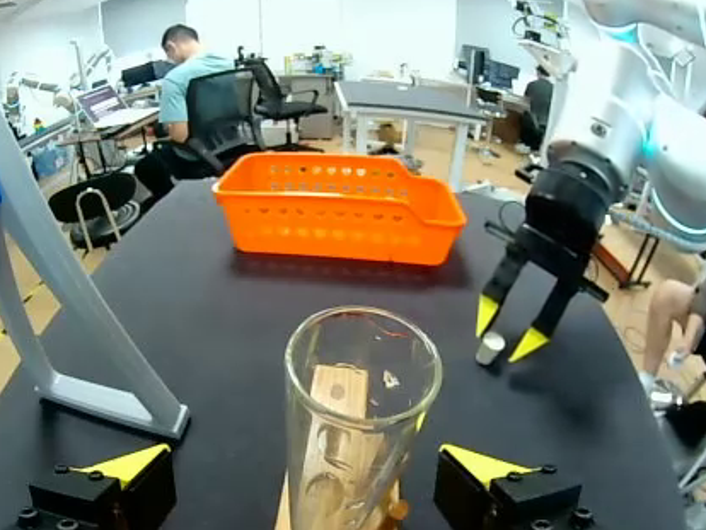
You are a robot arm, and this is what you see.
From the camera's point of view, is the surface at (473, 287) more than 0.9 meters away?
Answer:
No.
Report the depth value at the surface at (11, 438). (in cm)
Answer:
Approx. 18.4 centimeters.
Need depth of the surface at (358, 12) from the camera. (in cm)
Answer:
Approx. 403.4 centimeters.
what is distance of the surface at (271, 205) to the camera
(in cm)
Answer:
Approx. 39.1 centimeters.
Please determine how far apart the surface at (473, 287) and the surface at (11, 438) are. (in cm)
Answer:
Approx. 51.8 centimeters.
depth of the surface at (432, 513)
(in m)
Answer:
Approx. 0.198 meters.
